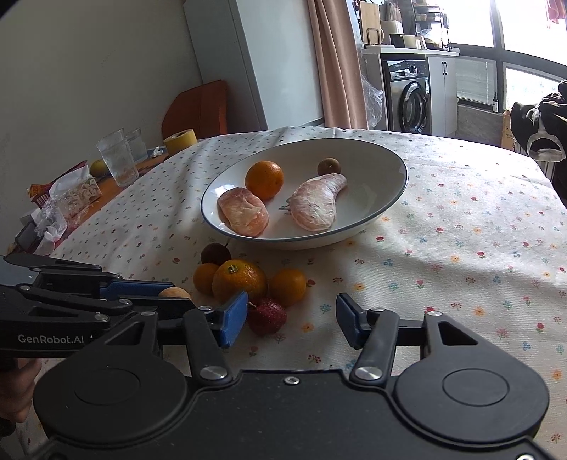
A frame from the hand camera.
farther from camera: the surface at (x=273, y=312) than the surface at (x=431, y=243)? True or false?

false

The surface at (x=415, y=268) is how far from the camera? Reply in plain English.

7.2 in.

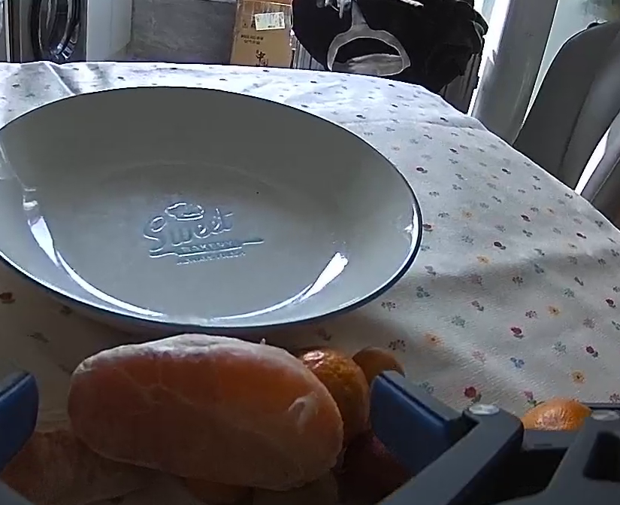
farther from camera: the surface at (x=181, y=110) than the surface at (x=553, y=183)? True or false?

false

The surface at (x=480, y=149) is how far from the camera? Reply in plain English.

17.7 in.

